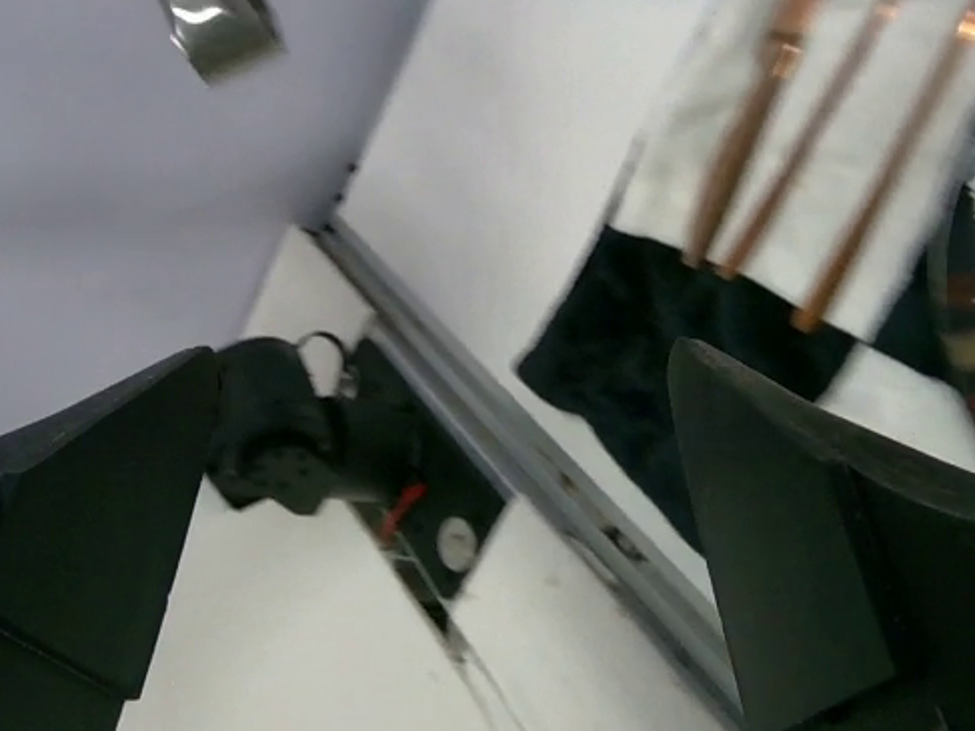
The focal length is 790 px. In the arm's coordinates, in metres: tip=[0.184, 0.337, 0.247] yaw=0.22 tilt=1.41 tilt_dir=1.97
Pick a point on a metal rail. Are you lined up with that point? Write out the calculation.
Metal rail: pixel (507, 439)
Going straight down, the gripper lands at: (919, 486)
Gap right in the image ≈ -0.220 m
Gap up in the image ≈ 0.060 m
Image right, in the arm's axes = (cos(yaw), sin(yaw)) = (cos(0.22), sin(0.22)) = (0.976, 0.218)
Image up, in the arm's axes = (-sin(yaw), cos(yaw)) = (-0.218, 0.976)
Move = gap right × image right + gap up × image up = -0.220 × (0.976, 0.218) + 0.060 × (-0.218, 0.976) = (-0.228, 0.011) m
Goal = tip + move = (0.184, 0.337) + (-0.228, 0.011) = (-0.044, 0.348) m
Length of the move = √((-0.228)² + 0.011²) = 0.228 m
Lined up (within 0.02 m)? 0.228 ≥ 0.02, so no
